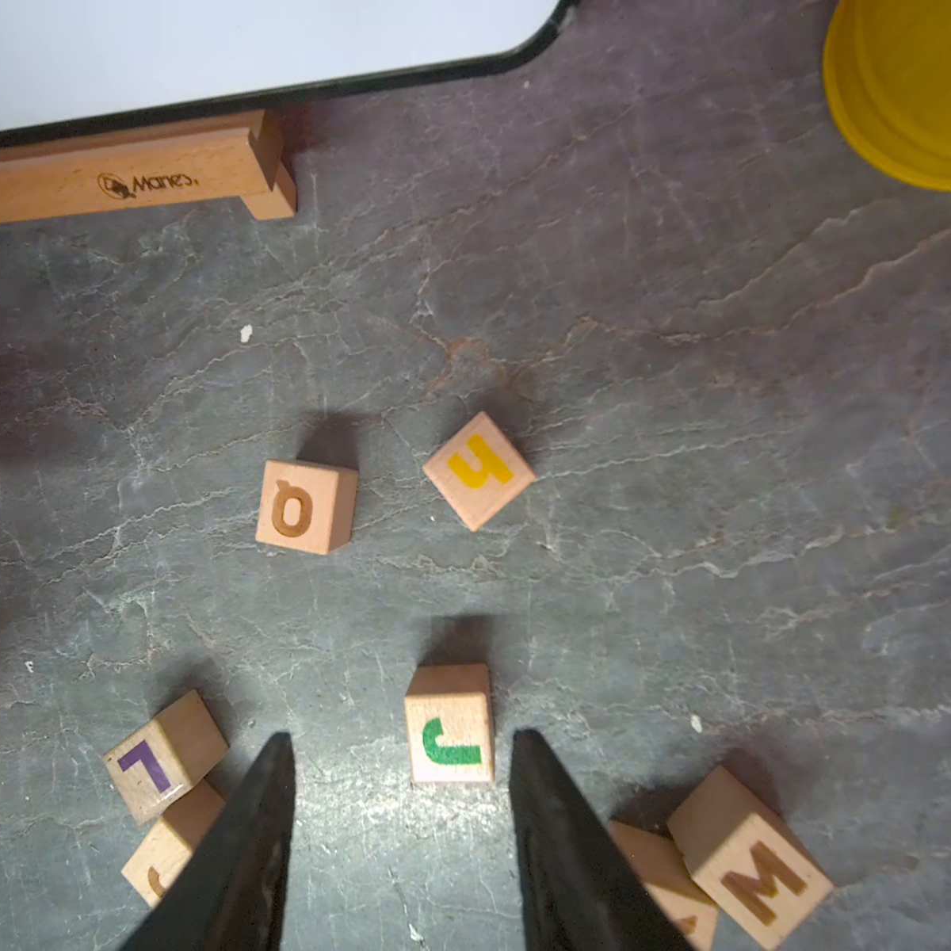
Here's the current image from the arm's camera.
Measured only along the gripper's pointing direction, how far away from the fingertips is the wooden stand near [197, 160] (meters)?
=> About 0.140 meters, forward only.
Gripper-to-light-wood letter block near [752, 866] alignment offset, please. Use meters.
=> Needs 0.113 meters to the right and 0.096 meters down to point at the light-wood letter block near [752, 866].
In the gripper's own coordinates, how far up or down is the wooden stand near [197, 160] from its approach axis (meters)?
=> About 0.093 meters up.
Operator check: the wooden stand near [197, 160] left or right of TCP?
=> The wooden stand near [197, 160]? left.
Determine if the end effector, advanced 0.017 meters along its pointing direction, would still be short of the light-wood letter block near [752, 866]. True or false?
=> True
